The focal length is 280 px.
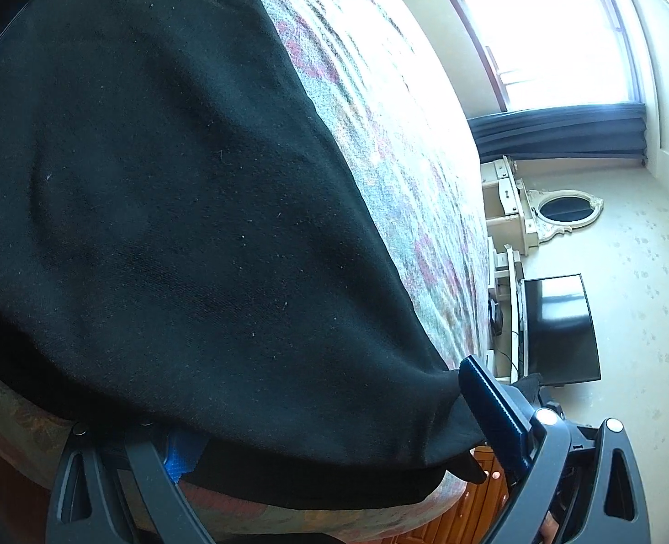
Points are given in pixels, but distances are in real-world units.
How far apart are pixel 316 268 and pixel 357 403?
7.1 centimetres

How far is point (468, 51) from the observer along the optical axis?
80.23 inches

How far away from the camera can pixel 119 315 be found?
0.221 feet

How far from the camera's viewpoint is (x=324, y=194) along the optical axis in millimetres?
135

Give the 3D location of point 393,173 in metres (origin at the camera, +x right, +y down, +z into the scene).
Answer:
(0.059, -0.101, 0.270)

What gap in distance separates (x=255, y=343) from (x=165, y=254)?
0.050m

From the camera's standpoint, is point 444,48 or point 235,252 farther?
point 444,48

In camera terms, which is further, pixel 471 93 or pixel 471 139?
pixel 471 93

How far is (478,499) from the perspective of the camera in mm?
809

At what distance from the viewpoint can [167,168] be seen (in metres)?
0.088

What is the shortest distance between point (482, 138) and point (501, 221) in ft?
4.160

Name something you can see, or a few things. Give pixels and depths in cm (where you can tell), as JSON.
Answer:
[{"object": "floral bedspread", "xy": [392, 157], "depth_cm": 27.6}, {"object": "black pants", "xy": [186, 225], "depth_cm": 9.3}, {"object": "wooden cabinet", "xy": [456, 523]}, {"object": "television", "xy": [560, 325], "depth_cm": 133.6}]

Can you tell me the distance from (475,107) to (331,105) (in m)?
3.306

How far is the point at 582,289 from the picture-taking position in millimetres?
1385

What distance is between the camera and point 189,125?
0.093 m

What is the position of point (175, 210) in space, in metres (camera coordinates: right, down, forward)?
(-0.059, -0.023, 0.090)

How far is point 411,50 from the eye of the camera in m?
0.530

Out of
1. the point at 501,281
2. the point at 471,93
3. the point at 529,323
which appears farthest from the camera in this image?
the point at 471,93
